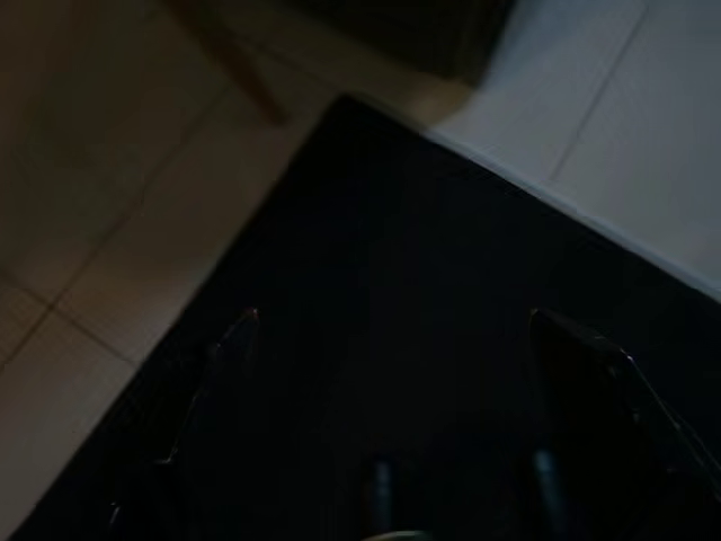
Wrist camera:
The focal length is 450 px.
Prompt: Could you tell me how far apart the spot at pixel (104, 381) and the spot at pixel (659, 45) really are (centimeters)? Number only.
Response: 107.9

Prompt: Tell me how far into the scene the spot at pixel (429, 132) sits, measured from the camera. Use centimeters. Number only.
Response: 76.7

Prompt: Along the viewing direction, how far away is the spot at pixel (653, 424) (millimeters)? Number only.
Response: 69

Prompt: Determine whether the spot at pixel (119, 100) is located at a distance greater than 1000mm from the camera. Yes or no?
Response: No.

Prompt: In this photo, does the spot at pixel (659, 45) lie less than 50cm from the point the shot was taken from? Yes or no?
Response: No.

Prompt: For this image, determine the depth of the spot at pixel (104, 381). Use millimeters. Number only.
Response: 667

